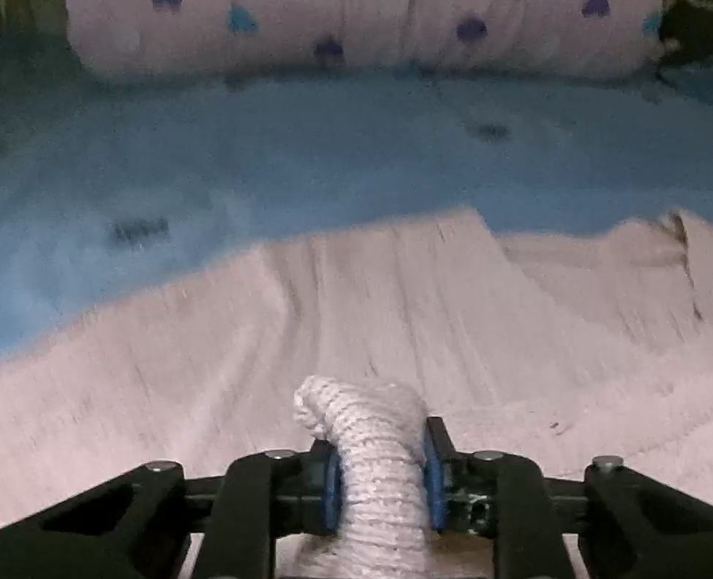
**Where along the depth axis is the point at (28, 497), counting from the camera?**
About 6.4 inches.

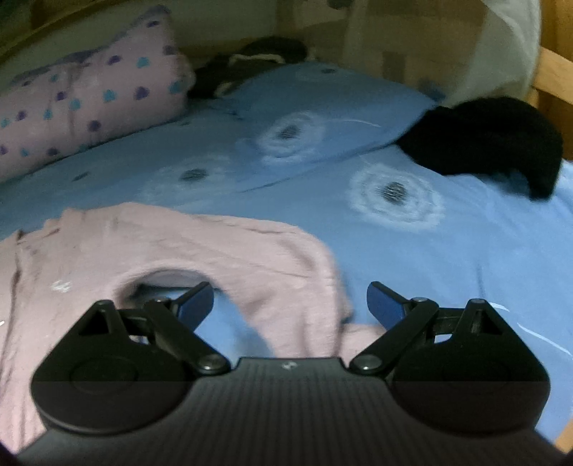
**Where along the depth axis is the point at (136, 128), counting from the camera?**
About 27.4 inches.

